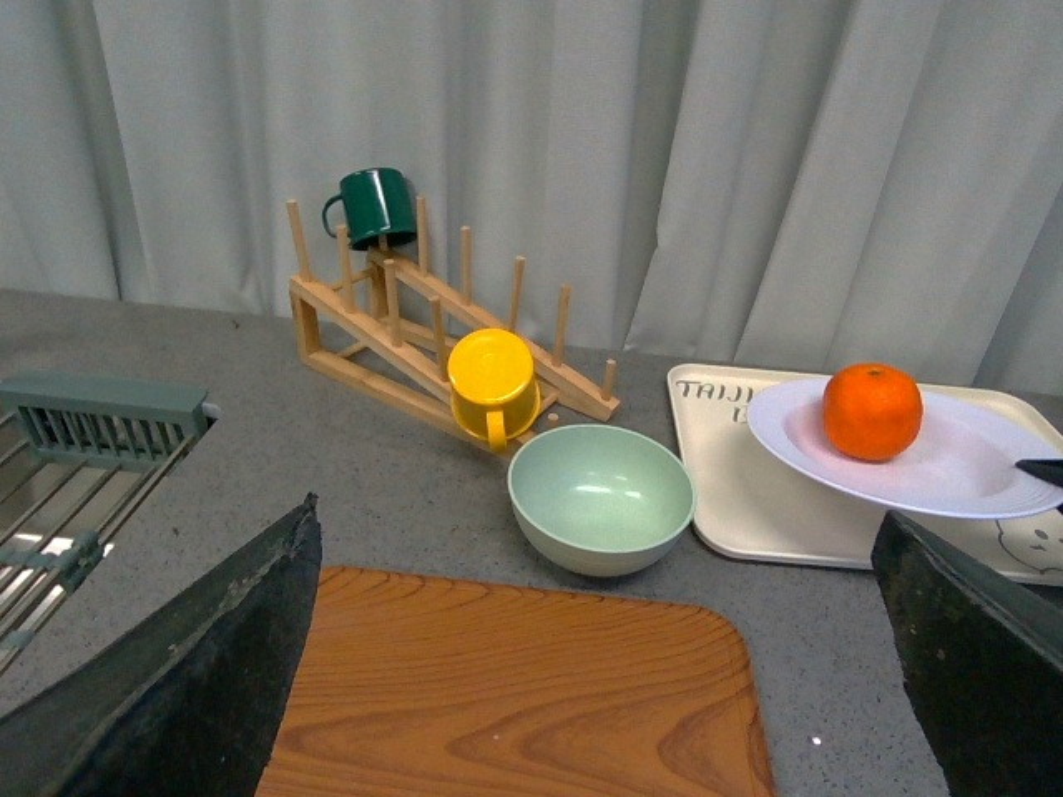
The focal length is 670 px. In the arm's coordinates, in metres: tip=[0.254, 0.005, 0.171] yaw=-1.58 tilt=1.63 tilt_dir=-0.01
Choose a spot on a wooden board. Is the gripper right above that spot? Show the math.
Wooden board: at (517, 688)
Spot straight below the gripper: below the picture
Error right in the picture ≈ -0.011 m
Error up in the picture ≈ 0.195 m
Picture right, in the arm's axes = (cos(yaw), sin(yaw)) = (cos(-1.58), sin(-1.58)) = (-0.009, -1.000)
Picture up, in the arm's axes = (-sin(yaw), cos(yaw)) = (1.000, -0.009)
Move = error right · picture right + error up · picture up = -0.011 · (-0.009, -1.000) + 0.195 · (1.000, -0.009) = (0.195, 0.009) m
Target = tip + move = (0.254, 0.005) + (0.195, 0.009) = (0.449, 0.014) m
Distance to move = √(0.195² + 0.009²) = 0.195 m
Lined up (within 0.02 m)? 0.195 ≥ 0.02, so no
